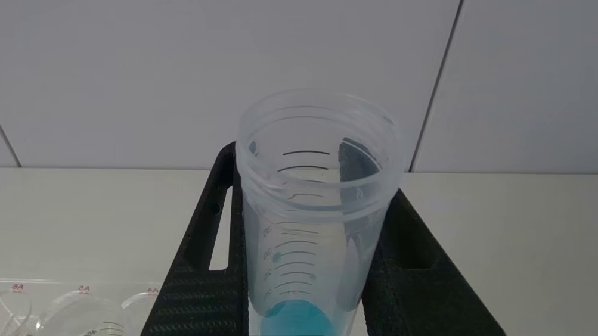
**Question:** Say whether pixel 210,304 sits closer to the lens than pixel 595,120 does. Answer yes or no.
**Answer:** Yes.

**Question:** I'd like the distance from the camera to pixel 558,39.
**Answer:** 32.6 centimeters.

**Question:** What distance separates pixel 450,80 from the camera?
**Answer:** 34.2 centimeters.

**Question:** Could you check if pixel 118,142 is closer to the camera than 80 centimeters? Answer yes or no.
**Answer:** Yes.

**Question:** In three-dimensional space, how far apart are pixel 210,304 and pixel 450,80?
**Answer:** 32.5 centimeters.

